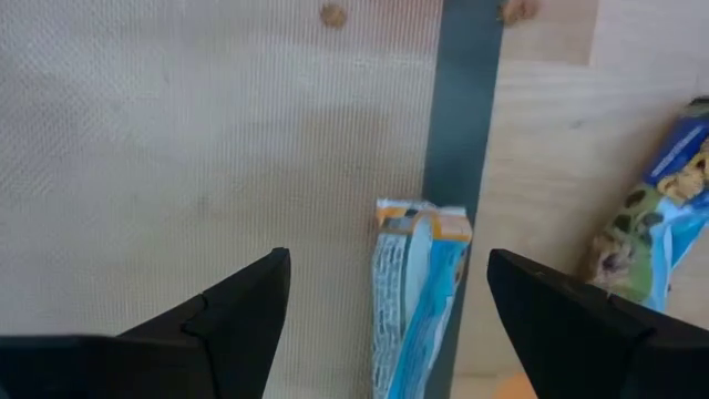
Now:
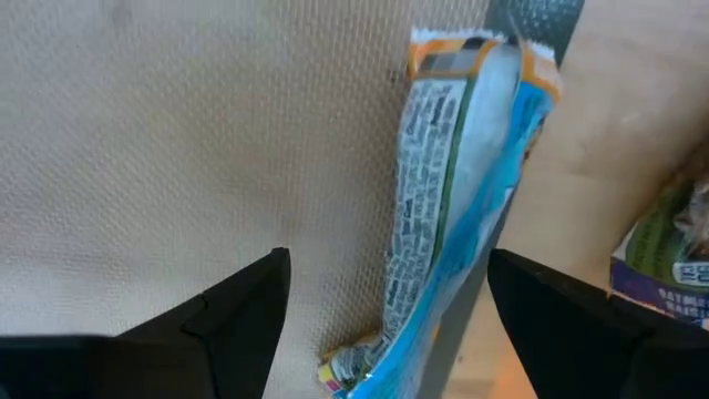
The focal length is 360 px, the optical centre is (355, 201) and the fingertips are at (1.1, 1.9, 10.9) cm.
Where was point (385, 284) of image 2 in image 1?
[371, 372]
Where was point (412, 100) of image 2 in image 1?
[378, 246]
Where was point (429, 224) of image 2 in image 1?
[395, 325]
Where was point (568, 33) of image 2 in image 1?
[476, 195]
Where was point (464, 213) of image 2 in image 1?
[413, 317]
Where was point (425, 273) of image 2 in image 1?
[396, 360]
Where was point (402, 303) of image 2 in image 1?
[384, 382]
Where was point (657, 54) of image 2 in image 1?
[538, 201]
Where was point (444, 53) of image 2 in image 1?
[395, 217]
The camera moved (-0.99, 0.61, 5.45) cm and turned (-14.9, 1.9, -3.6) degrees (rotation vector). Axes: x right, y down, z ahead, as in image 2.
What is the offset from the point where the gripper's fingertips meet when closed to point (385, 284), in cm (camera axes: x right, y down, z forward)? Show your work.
In image 1: (371, 372)
Lens distortion: small
With the camera's turn undone = (371, 372) rotated by (14.9, -1.9, 3.6) degrees = (351, 268)
Shift in x = 351 - 385 = -34 px
Pixels from centre = 351 - 355 = -4 px
Depth = (focal length × move right - pixels from centre × move ahead) / shift = (360 × (-0.99) - (-4) × 5.45) / (-34) = (-356.4 - (-21.8)) / (-34) = -334.6 / (-34) = 9.8 cm
Right of the camera = (x - centre x) × depth / focal length = (385 - 355) × 9.8 / 360 = 0.8 cm
Down from the camera = (y - centre y) × depth / focal length = (284 - 201) × 9.8 / 360 = 2.3 cm
From the fingertips = (right, down, depth) - fingertips = (0.8, 2.3, 9.8) - (1.1, 1.9, 10.9) = (-0.3, 0.4, -1.1) cm
Is that point where the fingertips would close? yes
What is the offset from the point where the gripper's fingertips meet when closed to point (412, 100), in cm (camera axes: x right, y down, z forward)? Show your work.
In image 1: (378, 246)
Lens distortion: small
With the camera's turn undone = (378, 246) rotated by (14.9, -1.9, 3.6) degrees = (366, 153)
Shift in y = 153 - 100 = 53 px
Pixels from centre = 153 - 201 = -48 px
Depth = (focal length × move down - pixels from centre × move ahead) / shift = (360 × 0.61 - (-48) × 5.45) / 53 = (219.6 - (-261.6)) / 53 = 481.2 / 53 = 9.1 cm
Right of the camera = (x - centre x) × depth / focal length = (412 - 355) × 9.1 / 360 = 1.4 cm
Down from the camera = (y - centre y) × depth / focal length = (100 - 201) × 9.1 / 360 = -2.6 cm
From the fingertips = (right, down, depth) - fingertips = (1.4, -2.6, 9.1) - (1.1, 1.9, 10.9) = (0.3, -4.5, -1.8) cm
Is that point where the fingertips would close? no
